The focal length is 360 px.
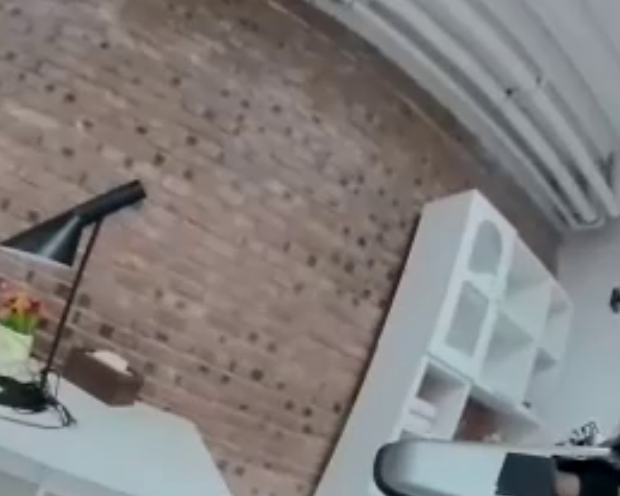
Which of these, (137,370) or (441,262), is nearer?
(137,370)

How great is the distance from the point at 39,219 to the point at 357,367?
126.7cm

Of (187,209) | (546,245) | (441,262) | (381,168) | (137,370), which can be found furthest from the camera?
(546,245)

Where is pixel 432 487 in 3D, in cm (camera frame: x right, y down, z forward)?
(6.0, 10.4, 14.2)

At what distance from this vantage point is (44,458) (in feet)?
1.27

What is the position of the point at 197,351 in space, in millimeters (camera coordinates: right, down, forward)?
(-364, 334, 1113)

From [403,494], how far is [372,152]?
153.6 cm

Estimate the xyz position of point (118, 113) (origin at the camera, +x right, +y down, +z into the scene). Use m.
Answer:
(-0.612, -0.474, 1.100)

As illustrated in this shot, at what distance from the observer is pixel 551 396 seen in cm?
158.7

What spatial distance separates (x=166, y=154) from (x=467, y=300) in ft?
3.96

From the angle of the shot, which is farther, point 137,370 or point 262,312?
point 262,312

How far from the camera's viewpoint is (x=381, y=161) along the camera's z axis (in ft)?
5.24

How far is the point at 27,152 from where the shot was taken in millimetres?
940

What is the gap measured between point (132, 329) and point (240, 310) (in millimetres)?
369

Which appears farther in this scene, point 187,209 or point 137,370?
point 187,209

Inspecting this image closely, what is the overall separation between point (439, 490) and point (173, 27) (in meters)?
1.54

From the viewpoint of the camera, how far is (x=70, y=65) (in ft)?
3.41

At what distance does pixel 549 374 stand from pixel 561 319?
0.28m

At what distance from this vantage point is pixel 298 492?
1212mm

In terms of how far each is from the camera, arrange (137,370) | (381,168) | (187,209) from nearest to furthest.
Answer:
(137,370), (187,209), (381,168)

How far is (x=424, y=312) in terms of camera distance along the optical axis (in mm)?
1279

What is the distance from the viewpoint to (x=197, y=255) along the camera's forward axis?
1.16 m

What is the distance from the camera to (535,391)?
5.357 feet
